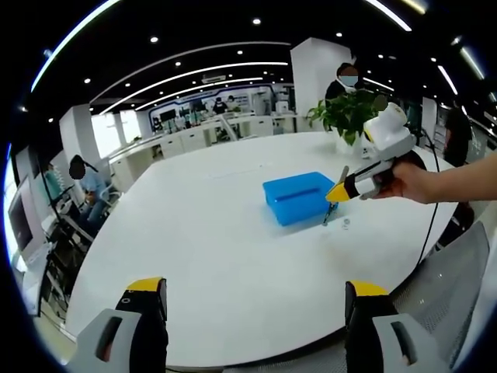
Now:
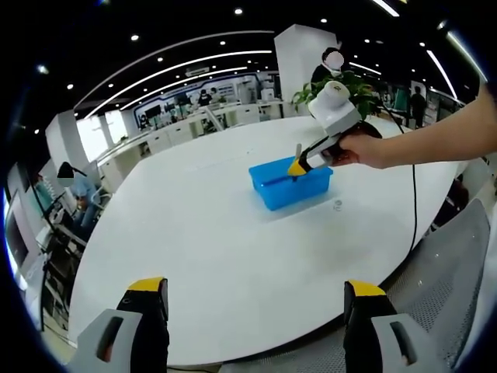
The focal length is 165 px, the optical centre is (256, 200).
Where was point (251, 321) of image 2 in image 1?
[255, 331]
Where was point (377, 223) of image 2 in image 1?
[382, 243]
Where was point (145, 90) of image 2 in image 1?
[161, 93]
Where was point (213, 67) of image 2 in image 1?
[230, 75]
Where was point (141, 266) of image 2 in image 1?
[149, 269]
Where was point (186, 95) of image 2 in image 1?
[202, 101]
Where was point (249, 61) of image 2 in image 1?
[265, 72]
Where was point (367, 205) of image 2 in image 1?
[375, 225]
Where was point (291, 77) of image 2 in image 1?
[306, 92]
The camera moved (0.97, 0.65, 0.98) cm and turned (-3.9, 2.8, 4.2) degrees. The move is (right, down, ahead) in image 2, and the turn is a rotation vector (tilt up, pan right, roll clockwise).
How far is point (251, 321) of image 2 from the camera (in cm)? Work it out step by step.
Match in image 1: (255, 331)
Lens distortion: too large to triangulate
Depth ≈ 17.7 cm
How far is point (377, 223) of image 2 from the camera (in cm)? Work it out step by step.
Match in image 1: (382, 243)
Lens distortion: too large to triangulate
Depth ≈ 26.5 cm
